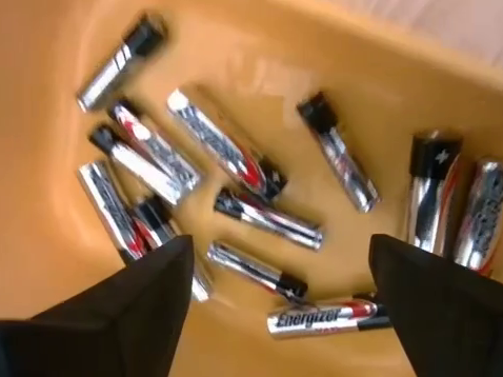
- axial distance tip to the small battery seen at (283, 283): 23 mm
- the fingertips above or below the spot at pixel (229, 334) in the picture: above
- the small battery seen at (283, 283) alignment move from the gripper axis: 3 mm right, 28 mm down
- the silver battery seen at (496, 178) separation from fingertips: 75 mm
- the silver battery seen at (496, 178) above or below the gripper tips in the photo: above
